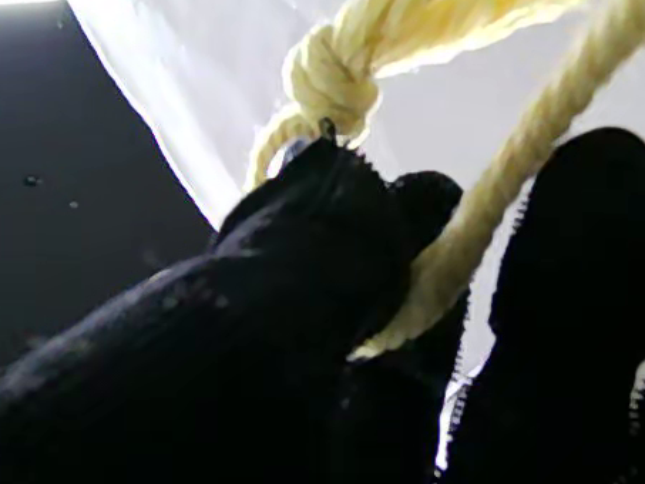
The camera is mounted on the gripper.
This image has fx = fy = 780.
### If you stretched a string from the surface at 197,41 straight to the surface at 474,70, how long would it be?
31.0 cm

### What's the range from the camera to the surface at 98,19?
83.6 cm

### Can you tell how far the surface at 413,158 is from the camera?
55.6 cm

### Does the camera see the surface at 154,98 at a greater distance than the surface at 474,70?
yes

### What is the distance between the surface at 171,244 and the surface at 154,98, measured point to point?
114.8 cm

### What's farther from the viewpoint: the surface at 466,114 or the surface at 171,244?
the surface at 171,244

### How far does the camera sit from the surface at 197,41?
72.1 cm

